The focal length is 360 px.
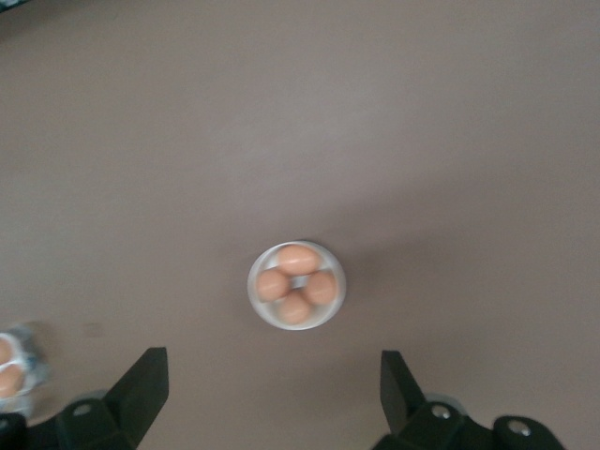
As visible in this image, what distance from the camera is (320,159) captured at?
489mm

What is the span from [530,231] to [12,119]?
73.7 centimetres

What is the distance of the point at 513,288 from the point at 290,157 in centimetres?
35.5

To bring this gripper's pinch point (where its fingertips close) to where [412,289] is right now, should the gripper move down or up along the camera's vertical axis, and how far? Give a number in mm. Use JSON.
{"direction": "down", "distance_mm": 28}

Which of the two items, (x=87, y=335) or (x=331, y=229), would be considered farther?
(x=87, y=335)

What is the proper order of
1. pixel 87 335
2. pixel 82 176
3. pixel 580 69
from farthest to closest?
1. pixel 87 335
2. pixel 82 176
3. pixel 580 69

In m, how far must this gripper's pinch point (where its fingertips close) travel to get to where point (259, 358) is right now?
0.403

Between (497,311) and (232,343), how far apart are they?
380mm

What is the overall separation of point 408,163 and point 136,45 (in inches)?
15.70

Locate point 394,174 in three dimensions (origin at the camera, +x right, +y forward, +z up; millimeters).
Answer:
(123, 485, 69)

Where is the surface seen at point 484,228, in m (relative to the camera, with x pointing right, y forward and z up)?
(0.245, 0.486, -0.002)

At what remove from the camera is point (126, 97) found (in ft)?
1.630

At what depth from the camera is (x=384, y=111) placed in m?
0.474

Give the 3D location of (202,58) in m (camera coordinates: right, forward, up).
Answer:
(-0.134, 0.481, 0.224)

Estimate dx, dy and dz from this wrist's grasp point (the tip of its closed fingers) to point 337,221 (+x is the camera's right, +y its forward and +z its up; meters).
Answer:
(0.060, 0.336, 0.066)

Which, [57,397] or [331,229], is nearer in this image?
[331,229]

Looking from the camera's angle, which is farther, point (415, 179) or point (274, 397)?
point (274, 397)

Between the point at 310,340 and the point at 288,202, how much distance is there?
204mm

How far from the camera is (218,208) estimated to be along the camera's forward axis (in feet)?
1.674

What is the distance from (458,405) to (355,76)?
1.597 ft

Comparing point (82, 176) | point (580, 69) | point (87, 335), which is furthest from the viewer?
point (87, 335)

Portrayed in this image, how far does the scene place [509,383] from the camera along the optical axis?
515mm

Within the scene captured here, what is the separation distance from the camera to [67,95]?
1.650 feet

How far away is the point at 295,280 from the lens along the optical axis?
50.0 cm

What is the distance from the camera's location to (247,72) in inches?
18.89

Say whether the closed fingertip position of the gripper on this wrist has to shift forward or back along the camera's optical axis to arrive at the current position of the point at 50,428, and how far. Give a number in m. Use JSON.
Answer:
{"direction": "back", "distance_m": 0.061}

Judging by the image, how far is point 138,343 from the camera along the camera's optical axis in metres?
0.550
